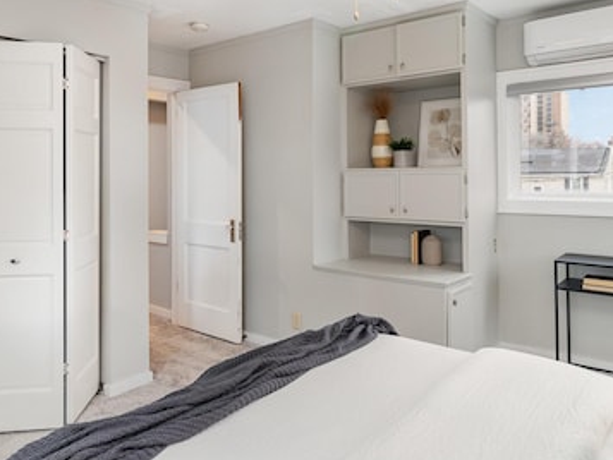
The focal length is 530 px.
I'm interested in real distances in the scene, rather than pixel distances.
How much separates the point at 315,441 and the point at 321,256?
8.25 ft

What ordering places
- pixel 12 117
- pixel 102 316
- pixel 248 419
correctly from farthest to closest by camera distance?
pixel 102 316 > pixel 12 117 > pixel 248 419

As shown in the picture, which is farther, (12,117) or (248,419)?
(12,117)

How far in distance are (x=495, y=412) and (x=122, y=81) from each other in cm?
276

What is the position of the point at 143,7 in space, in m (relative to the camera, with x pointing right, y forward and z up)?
(-1.07, 3.26, 1.45)

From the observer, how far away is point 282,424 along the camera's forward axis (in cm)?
161

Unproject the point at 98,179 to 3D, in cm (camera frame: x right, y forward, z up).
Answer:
(-128, 315, 31)

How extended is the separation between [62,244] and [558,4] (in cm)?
345

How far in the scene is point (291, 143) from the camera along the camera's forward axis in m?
3.98

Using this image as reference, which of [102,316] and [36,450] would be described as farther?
[102,316]

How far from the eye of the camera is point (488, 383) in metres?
1.87

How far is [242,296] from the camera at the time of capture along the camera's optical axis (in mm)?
4354

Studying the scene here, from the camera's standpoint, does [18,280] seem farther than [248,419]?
Yes

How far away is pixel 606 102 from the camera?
3.74 meters

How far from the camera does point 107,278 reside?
10.7 feet

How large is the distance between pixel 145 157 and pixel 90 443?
2.31 metres

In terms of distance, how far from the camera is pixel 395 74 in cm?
375

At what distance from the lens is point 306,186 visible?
391cm

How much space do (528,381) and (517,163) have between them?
8.20 feet

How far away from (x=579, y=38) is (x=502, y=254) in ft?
5.14

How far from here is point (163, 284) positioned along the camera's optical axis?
5036 millimetres

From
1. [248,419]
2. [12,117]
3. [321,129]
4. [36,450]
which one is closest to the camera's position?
[36,450]

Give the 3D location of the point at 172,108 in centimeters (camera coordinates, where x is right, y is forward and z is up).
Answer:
(-118, 447, 106)
